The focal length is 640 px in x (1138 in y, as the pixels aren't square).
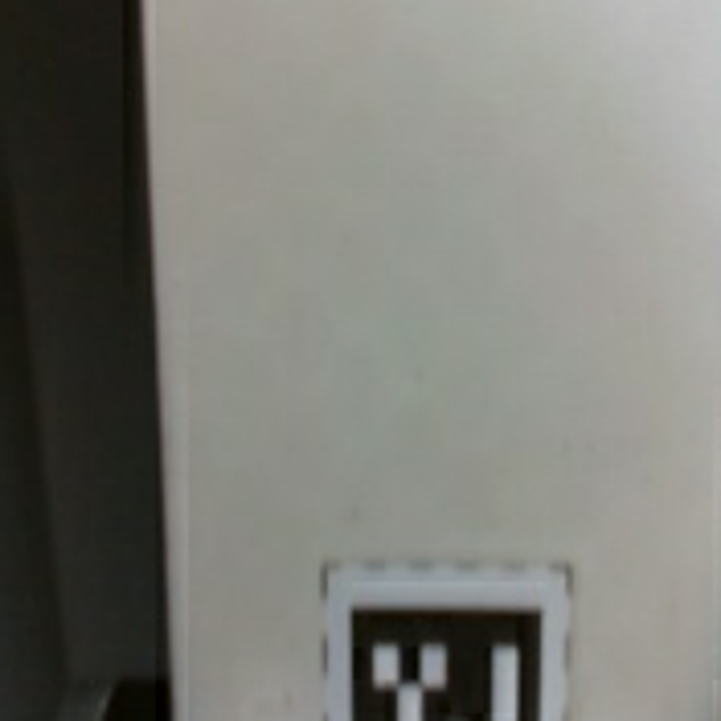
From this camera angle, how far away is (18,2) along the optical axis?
8.64 inches

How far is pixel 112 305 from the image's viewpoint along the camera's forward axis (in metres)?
0.230

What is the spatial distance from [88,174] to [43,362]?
0.042 meters

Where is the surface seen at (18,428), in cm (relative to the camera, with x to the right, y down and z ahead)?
(-12.1, 1.4, 23.7)

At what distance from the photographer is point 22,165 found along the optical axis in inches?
8.91

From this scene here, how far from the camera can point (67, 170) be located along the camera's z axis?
0.226 m

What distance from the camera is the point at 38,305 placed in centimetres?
23.2

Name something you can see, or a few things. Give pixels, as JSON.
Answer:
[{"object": "block", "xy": [440, 337]}]

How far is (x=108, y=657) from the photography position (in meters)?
0.246

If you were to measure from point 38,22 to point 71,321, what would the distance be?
2.22 inches

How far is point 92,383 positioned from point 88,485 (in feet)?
0.071

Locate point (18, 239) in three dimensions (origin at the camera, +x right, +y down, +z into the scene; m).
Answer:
(-0.117, -0.023, 0.229)

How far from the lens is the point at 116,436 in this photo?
0.236 meters

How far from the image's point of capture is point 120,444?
0.236 metres

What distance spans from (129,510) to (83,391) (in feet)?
0.093
